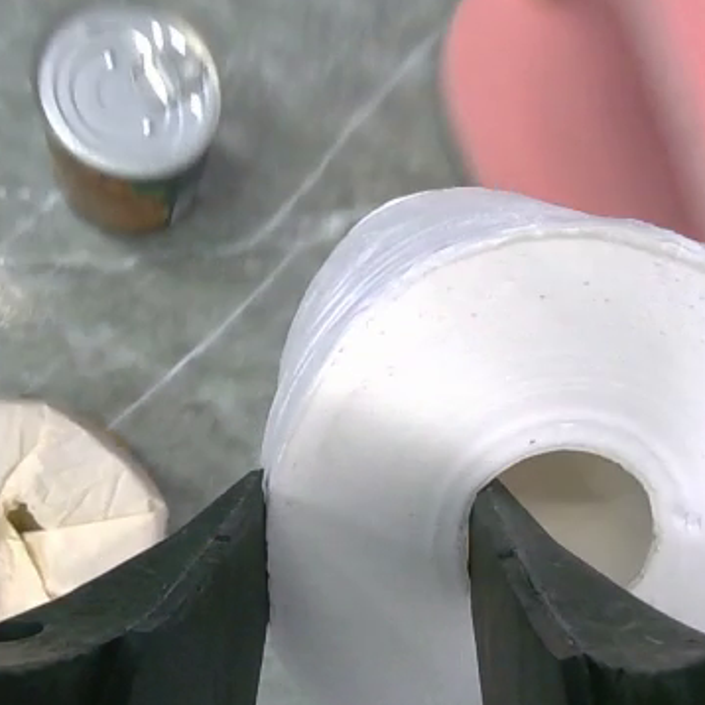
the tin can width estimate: 7 cm
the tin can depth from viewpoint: 32 cm
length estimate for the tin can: 11 cm
